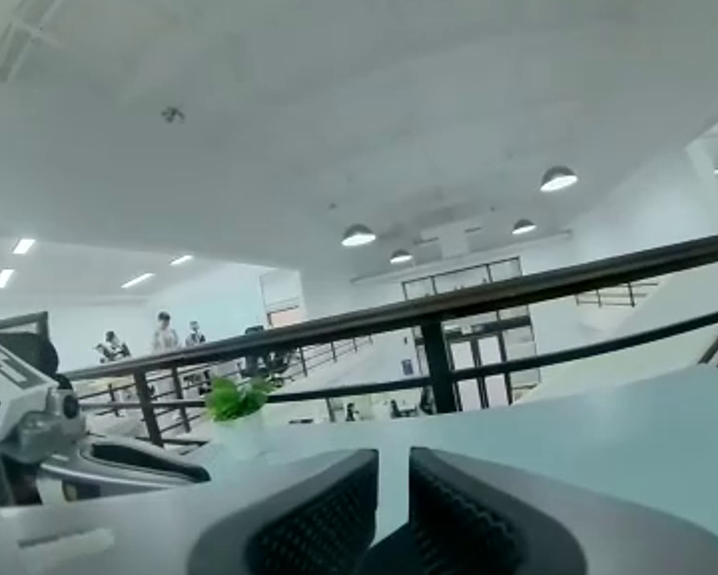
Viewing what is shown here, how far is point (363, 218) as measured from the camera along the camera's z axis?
5825 millimetres

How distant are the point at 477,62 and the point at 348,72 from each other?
4.917 feet

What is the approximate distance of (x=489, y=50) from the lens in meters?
2.746

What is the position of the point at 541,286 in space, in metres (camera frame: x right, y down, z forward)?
(0.476, -0.007, 0.711)

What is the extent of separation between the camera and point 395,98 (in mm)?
3410

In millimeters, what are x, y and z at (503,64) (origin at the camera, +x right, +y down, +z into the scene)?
(1644, -2684, 2932)

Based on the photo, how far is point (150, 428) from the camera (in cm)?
127.6

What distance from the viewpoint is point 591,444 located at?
0.336m

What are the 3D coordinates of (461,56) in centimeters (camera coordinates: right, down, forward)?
(108.1, -260.0, 283.7)

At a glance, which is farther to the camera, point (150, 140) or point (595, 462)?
point (150, 140)

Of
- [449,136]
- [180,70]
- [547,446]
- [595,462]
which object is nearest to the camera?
[595,462]

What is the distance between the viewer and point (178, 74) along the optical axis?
2431 millimetres

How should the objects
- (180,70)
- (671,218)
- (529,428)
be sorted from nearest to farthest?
(529,428), (180,70), (671,218)

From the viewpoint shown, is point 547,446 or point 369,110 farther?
point 369,110

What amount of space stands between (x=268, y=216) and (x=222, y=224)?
0.960 m

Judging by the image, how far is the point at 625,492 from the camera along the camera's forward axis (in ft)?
0.719

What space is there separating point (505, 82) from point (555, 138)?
1.661m

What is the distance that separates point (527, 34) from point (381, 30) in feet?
5.324

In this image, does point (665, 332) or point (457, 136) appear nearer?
point (665, 332)

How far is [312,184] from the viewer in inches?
193.98

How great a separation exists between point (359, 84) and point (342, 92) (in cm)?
22.4

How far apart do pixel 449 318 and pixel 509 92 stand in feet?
13.417

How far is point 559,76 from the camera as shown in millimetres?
3044
